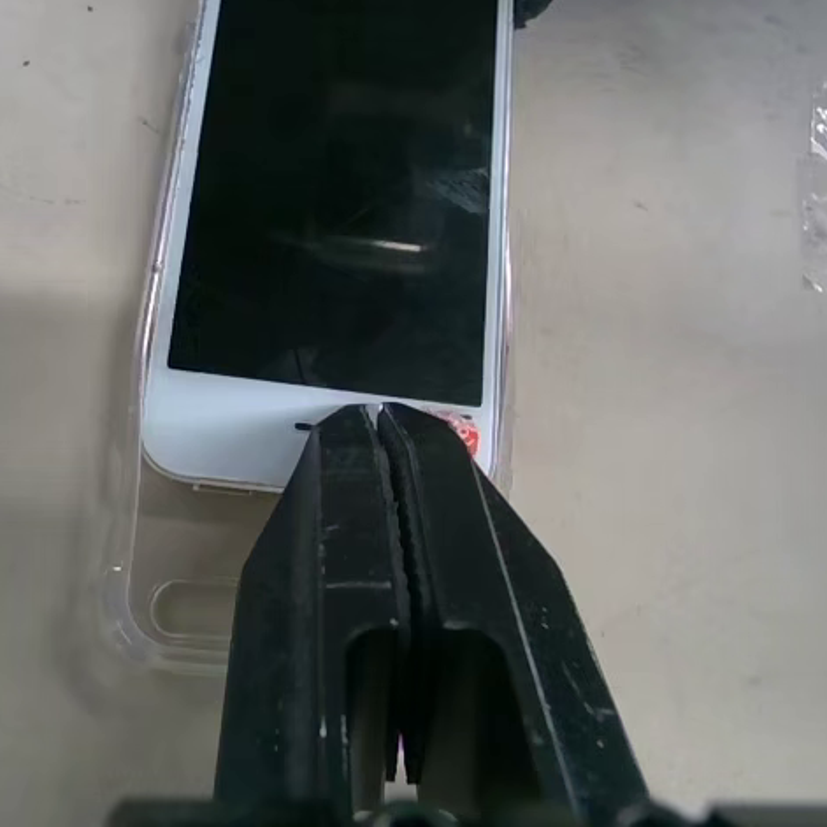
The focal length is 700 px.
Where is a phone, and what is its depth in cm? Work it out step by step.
Pixel: (334, 239)
Edge pixels: (161, 234), (505, 238)
Size in the image = sqrt((505 - 161)^2 + (238 - 234)^2) = 344 px
Real size: about 5.5 cm
Depth = focal length * real size / size in the image = 700 * 5.5 / 344 = 11.2 cm
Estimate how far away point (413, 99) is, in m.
0.114
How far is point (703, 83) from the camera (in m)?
0.135
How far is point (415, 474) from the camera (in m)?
0.081
